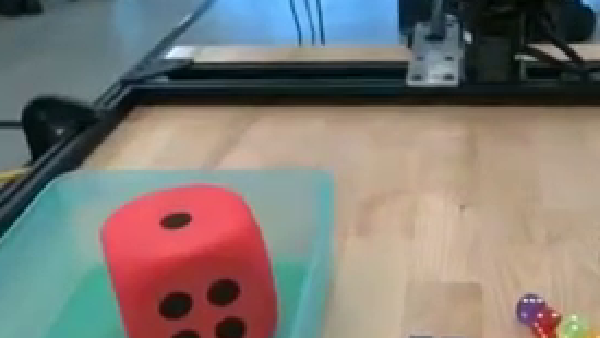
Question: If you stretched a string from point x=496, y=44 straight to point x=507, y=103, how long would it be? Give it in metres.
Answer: That's roughly 0.057 metres.

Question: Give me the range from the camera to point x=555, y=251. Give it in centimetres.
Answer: I'd say 46.3 centimetres.

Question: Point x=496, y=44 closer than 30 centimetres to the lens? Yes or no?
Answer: no

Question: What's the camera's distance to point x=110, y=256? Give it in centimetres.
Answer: Maybe 36.2 centimetres.

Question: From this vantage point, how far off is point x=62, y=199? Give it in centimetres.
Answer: Its depth is about 47.8 centimetres.

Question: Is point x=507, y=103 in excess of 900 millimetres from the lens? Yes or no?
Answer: no

